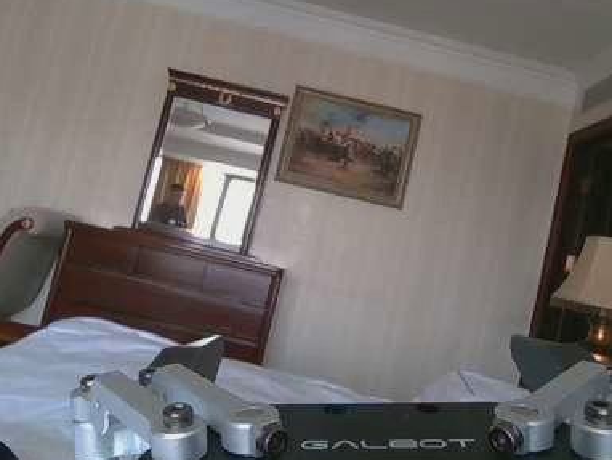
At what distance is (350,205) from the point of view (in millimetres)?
3685

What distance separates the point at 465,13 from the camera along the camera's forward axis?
10.818 feet

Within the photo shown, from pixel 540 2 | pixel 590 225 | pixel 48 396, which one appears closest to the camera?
pixel 48 396

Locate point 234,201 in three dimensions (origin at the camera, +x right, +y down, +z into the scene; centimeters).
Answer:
(-41.1, -17.1, 364.3)

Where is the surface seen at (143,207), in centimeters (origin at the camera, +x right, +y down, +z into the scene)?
(-91.6, -13.2, 359.6)

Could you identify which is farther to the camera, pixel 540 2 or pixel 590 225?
pixel 590 225

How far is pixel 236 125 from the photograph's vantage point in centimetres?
365.0

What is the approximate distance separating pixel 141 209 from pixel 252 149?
70.5cm

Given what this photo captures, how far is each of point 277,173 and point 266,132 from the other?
0.818 ft

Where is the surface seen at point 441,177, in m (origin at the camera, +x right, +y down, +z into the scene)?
(0.795, -0.317, 3.705)

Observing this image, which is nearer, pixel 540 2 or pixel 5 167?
pixel 540 2

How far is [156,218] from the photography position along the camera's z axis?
3.620 meters

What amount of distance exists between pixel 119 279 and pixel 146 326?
0.268 meters

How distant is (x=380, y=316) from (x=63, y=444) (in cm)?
287.6

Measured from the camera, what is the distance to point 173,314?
320.3 centimetres

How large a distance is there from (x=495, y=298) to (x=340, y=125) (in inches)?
53.68

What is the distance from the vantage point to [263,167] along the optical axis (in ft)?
11.973

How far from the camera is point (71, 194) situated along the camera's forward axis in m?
3.633

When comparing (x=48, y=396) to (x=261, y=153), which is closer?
(x=48, y=396)

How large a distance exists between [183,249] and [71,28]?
5.030ft

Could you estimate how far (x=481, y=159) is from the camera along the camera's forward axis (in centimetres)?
371.6

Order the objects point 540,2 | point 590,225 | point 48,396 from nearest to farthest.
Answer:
point 48,396, point 540,2, point 590,225

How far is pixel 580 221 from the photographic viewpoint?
3.552 meters
